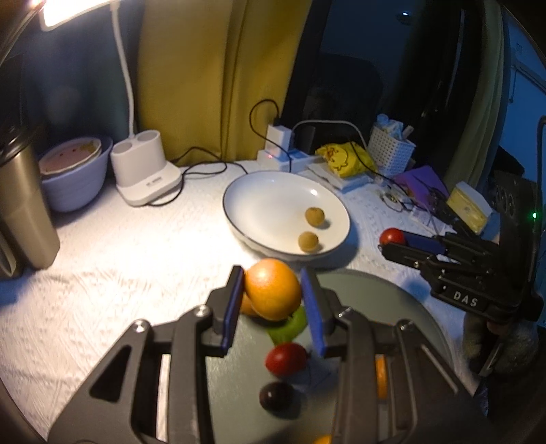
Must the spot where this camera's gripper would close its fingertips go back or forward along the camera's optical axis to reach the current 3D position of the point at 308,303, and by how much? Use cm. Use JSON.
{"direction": "back", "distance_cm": 3.3}

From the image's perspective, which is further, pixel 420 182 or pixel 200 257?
pixel 420 182

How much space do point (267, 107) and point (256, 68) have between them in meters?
0.082

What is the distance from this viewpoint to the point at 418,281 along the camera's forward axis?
0.251 m

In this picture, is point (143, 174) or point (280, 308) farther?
point (143, 174)

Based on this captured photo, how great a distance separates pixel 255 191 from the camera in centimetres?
32.1

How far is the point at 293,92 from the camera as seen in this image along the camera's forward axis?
1.342 feet

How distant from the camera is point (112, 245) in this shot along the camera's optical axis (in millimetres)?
204

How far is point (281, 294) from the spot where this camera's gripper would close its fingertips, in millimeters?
26

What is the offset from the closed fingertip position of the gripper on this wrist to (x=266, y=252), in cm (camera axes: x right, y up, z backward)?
(-0.6, -0.1, -9.9)

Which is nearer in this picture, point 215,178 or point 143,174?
point 143,174

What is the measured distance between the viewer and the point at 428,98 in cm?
66.9

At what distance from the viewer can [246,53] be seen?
25.9 centimetres

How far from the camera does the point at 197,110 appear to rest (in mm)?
303

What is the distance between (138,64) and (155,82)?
0.048 meters

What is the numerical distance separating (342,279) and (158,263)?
0.707ft

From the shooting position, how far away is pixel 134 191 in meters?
0.267

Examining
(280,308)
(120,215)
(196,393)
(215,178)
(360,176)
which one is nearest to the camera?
(196,393)

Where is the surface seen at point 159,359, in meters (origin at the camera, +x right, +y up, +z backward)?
(-0.046, -0.057, -0.063)

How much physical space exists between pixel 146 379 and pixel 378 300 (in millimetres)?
248

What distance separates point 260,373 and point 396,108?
986 millimetres

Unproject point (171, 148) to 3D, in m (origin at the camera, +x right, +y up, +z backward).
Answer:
(-0.184, 0.133, -0.338)

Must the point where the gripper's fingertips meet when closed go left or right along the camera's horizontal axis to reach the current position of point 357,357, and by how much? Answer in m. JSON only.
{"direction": "right", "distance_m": 0.028}

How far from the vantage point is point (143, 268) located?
0.196 metres

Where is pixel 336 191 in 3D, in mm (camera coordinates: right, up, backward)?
(127, 59, -395)

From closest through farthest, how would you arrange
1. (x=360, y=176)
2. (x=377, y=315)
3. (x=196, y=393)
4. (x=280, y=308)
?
1. (x=196, y=393)
2. (x=280, y=308)
3. (x=377, y=315)
4. (x=360, y=176)

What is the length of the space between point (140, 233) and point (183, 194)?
0.100 metres
